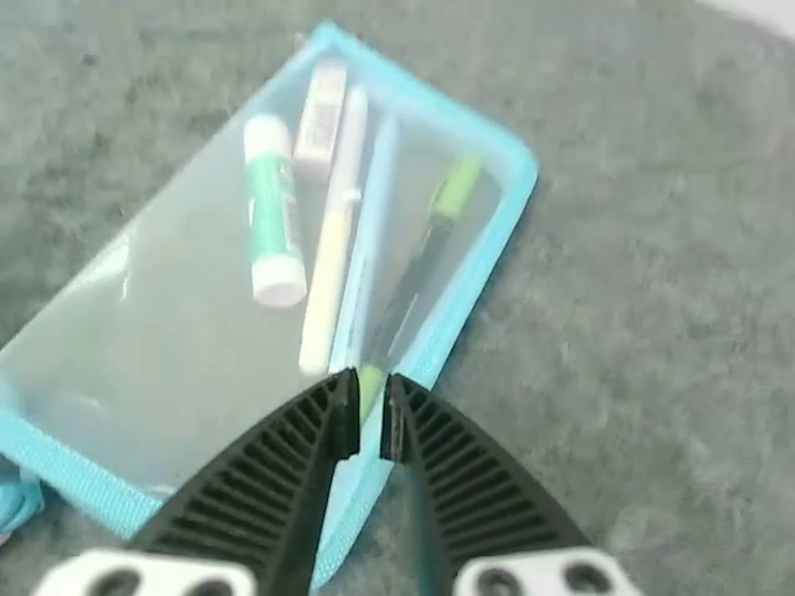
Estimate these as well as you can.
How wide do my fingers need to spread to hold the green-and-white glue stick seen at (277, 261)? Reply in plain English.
Something like 2.0 centimetres.

